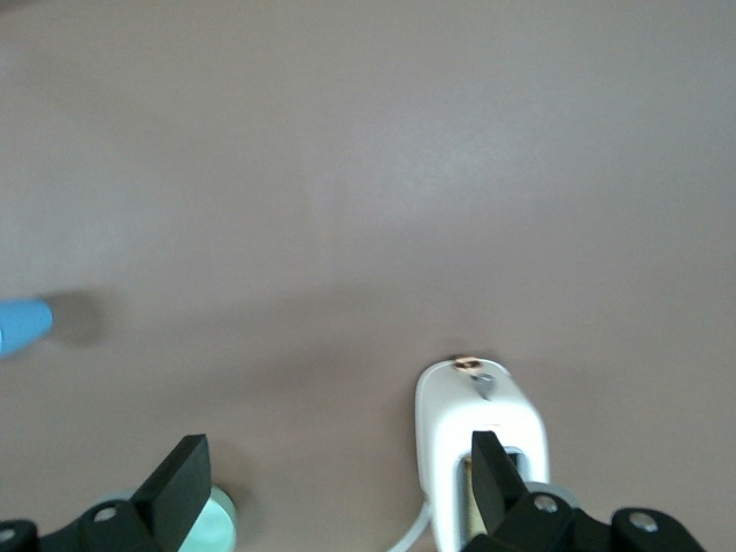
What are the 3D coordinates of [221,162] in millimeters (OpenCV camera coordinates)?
(-209, -161, 621)

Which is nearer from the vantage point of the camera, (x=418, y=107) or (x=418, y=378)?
(x=418, y=107)

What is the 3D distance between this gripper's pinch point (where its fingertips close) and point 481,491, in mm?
54

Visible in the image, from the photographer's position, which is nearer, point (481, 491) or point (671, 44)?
point (481, 491)

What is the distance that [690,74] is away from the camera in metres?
0.589

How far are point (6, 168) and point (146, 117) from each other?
217 millimetres

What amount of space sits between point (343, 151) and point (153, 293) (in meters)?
0.346

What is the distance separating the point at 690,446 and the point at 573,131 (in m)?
0.503

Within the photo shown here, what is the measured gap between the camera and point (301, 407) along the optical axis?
671 mm

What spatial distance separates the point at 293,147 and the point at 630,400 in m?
0.615

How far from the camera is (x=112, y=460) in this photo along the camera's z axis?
69.2 cm

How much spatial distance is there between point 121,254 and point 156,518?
618 millimetres

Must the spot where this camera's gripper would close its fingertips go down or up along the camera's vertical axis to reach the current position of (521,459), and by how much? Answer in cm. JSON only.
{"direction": "down", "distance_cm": 15.1}

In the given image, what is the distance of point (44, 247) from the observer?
25.29 inches

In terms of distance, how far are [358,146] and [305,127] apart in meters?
0.078

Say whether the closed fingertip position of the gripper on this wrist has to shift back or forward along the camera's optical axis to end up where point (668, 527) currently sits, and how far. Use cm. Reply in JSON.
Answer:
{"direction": "back", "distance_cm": 7.1}

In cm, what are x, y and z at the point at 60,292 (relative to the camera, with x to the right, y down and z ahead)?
(-46.0, 2.2, 65.3)

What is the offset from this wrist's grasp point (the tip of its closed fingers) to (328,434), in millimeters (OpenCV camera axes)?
(-54, 178, 513)

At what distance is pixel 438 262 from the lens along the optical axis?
2.081ft

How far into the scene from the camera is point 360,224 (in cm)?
62.9

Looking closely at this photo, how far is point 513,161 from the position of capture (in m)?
0.612

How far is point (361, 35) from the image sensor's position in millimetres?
593

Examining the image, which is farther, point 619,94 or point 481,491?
point 619,94

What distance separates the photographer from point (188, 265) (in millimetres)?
643

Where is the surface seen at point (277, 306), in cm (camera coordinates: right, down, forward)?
(-13.6, 4.2, 64.9)
